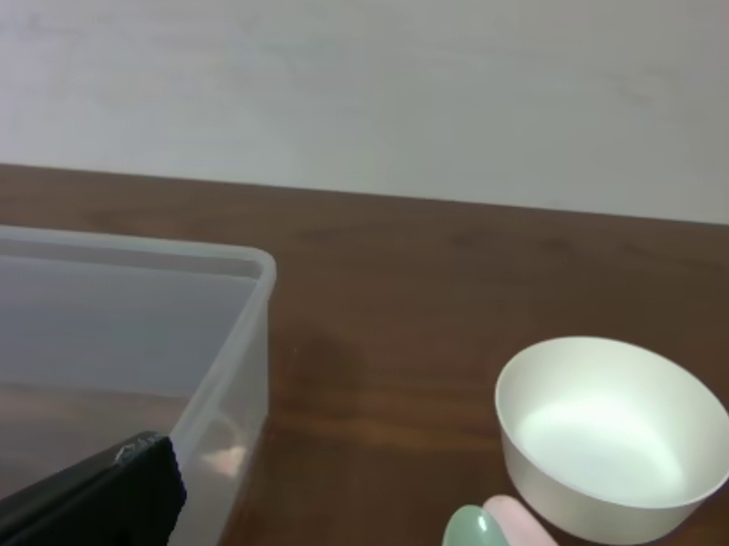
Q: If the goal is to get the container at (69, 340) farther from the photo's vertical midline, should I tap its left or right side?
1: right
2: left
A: 1
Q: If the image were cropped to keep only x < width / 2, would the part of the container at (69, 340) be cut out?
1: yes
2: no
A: 2
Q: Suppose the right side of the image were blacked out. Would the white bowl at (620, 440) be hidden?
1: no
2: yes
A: 2
